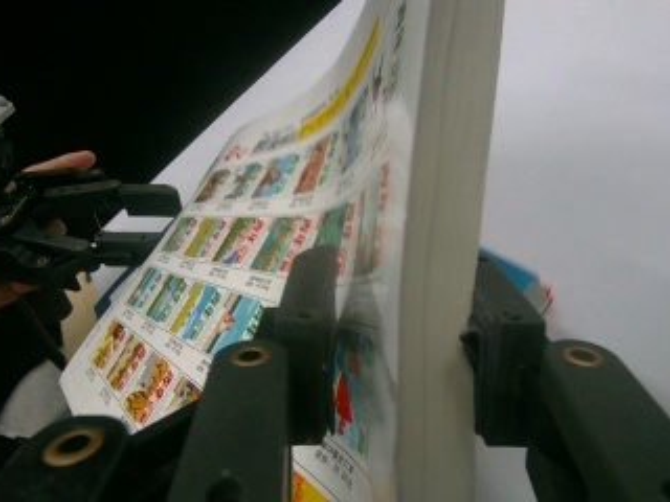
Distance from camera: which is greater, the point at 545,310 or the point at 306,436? point at 545,310
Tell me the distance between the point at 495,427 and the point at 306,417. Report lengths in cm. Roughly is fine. 3
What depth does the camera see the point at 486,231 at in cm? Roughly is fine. 24
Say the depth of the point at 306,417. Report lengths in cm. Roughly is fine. 8
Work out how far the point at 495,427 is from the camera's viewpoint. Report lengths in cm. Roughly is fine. 8
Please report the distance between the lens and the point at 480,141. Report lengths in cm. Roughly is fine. 8
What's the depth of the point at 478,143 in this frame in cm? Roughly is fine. 8
